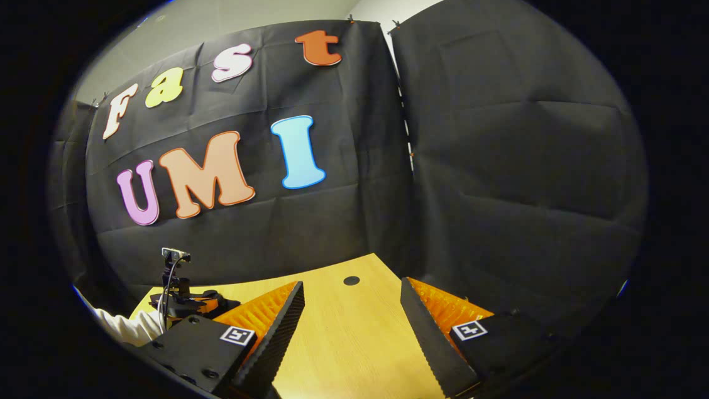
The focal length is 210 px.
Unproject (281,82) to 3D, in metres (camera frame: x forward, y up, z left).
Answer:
(0.655, 0.524, 0.273)

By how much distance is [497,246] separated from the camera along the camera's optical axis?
60.1 centimetres

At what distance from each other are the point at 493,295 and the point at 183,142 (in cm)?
139.6

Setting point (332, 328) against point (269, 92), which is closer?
point (332, 328)

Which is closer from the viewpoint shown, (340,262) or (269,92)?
(269,92)

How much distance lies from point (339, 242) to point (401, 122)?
0.647m

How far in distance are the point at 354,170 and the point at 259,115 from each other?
0.441 metres

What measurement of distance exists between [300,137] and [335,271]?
0.615 m

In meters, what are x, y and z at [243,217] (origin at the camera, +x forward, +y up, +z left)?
(0.709, -0.074, 0.423)

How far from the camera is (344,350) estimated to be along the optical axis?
0.381 meters

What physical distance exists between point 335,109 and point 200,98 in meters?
0.561

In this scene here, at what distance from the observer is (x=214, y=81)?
551 mm

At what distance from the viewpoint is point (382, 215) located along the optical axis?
0.891m

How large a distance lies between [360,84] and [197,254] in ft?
3.440

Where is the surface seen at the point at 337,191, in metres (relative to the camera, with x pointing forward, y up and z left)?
(0.809, 0.035, 0.064)

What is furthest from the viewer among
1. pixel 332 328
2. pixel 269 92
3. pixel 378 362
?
pixel 269 92

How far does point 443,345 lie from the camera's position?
5.7cm

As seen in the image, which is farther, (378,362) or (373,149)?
(373,149)

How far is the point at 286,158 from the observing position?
72.7 centimetres

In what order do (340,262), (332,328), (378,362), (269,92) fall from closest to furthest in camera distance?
(378,362)
(332,328)
(269,92)
(340,262)

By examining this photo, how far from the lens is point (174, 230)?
0.605 m

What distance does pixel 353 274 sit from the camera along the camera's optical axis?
755mm

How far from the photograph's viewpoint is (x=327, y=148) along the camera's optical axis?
2.525 feet
